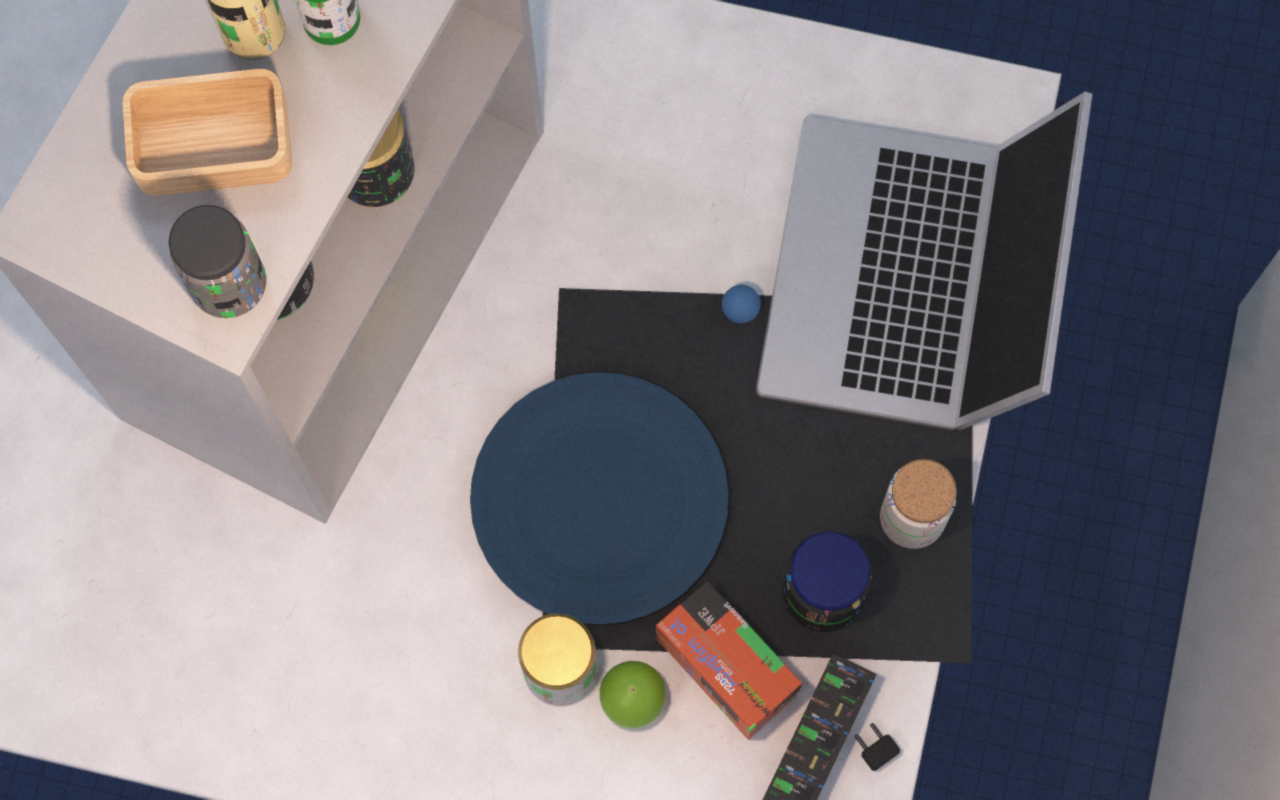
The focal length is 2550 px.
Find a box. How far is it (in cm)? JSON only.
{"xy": [727, 659], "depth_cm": 246.5}
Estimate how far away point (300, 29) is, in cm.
213.4
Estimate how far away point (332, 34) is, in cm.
210.9
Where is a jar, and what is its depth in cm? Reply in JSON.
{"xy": [918, 503], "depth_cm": 245.4}
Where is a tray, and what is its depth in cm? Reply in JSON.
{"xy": [207, 132], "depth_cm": 210.7}
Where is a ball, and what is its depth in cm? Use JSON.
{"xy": [741, 303], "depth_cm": 259.7}
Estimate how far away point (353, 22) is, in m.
2.114
